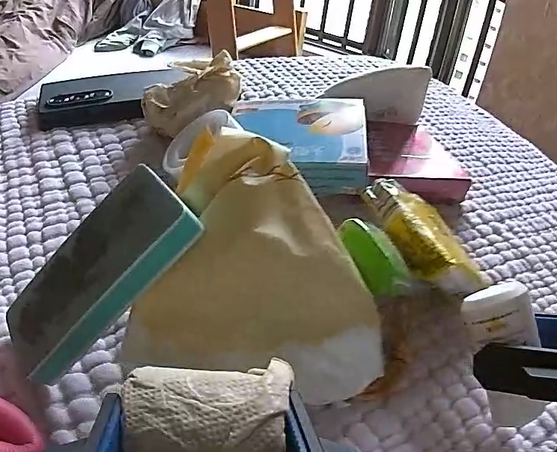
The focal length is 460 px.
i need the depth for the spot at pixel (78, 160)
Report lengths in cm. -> 27.1 centimeters.
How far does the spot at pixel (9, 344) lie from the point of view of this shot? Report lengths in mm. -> 163 millimeters.
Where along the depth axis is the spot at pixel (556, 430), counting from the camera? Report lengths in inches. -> 6.9 inches.
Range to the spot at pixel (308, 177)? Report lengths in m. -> 0.245 meters.
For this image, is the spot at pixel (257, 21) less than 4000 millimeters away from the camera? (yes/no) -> Yes.
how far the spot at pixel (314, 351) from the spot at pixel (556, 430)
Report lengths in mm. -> 135 millimeters.
